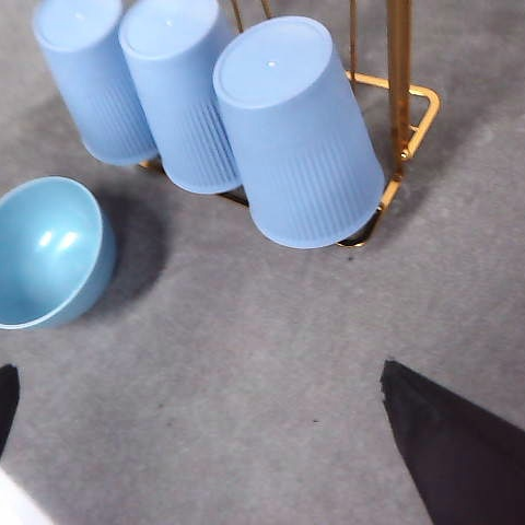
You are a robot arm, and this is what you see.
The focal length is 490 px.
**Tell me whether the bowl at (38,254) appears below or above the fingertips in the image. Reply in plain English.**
In the image, the bowl at (38,254) is above the fingertips.

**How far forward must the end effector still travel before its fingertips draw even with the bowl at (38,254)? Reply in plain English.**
The approach-axis offset between the TCP and the bowl at (38,254) is 28.0 centimetres.

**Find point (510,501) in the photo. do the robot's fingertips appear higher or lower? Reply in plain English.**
In the photo, the robot's fingertips appear higher than point (510,501).

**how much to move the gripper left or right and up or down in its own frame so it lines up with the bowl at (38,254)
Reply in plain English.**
Aligning the claw with the bowl at (38,254) in the gripper's frame takes 13.4 centimetres left and 7.1 centimetres down.

